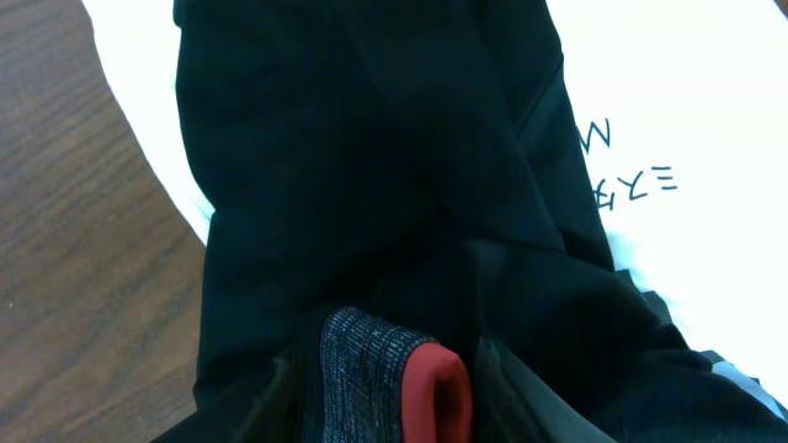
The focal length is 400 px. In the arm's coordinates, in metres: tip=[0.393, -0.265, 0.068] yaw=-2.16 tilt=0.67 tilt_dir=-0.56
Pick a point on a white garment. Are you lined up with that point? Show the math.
White garment: pixel (677, 62)
Spot straight below the gripper: (393, 346)
Gap right in the image ≈ 0.133 m
Gap up in the image ≈ 0.131 m
Image right, in the arm's axes = (cos(yaw), sin(yaw)) = (cos(-2.16), sin(-2.16)) = (-0.556, -0.831)
Image up, in the arm's axes = (-sin(yaw), cos(yaw)) = (0.831, -0.556)
Move = gap right × image right + gap up × image up = 0.133 × (-0.556, -0.831) + 0.131 × (0.831, -0.556) = (0.035, -0.183) m
Goal = tip + move = (0.393, -0.265) + (0.035, -0.183) = (0.428, -0.448) m
Length of the move = √(0.035² + (-0.183)²) = 0.186 m
Lined up (within 0.02 m)? 0.186 ≥ 0.02, so no
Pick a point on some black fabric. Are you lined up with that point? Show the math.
Black fabric: pixel (387, 164)
Spot straight below the gripper: (393, 346)
Gap right in the image ≈ -0.003 m
Gap up in the image ≈ 0.071 m
Image right, in the arm's axes = (cos(yaw), sin(yaw)) = (cos(-2.16), sin(-2.16)) = (-0.556, -0.831)
Image up, in the arm's axes = (-sin(yaw), cos(yaw)) = (0.831, -0.556)
Move = gap right × image right + gap up × image up = -0.003 × (-0.556, -0.831) + 0.071 × (0.831, -0.556) = (0.061, -0.037) m
Goal = tip + move = (0.393, -0.265) + (0.061, -0.037) = (0.454, -0.302) m
Length of the move = √(0.061² + (-0.037)²) = 0.071 m
Lined up (within 0.02 m)? 0.071 ≥ 0.02, so no
